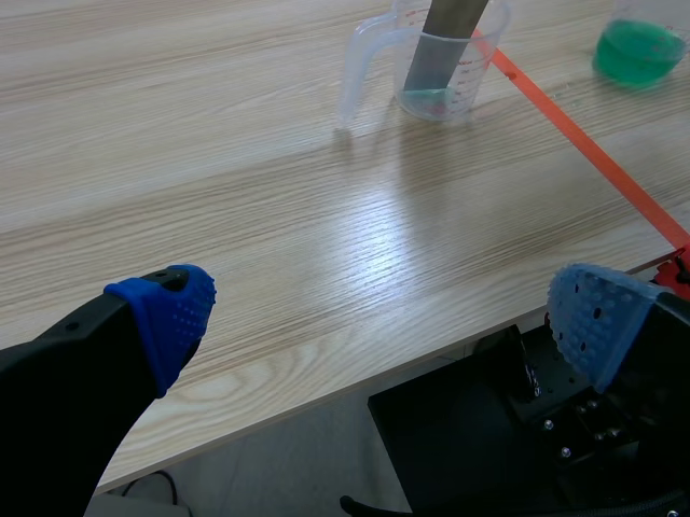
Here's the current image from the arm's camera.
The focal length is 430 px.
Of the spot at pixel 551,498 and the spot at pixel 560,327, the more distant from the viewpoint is the spot at pixel 551,498.
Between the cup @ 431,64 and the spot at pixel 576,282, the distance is 27.8 cm.
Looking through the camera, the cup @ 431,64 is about 32.8 cm away.
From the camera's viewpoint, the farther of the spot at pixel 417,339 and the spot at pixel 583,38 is the spot at pixel 583,38.
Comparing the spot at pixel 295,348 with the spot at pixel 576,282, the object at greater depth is the spot at pixel 295,348.
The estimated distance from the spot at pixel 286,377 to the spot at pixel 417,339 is 8.7 cm.
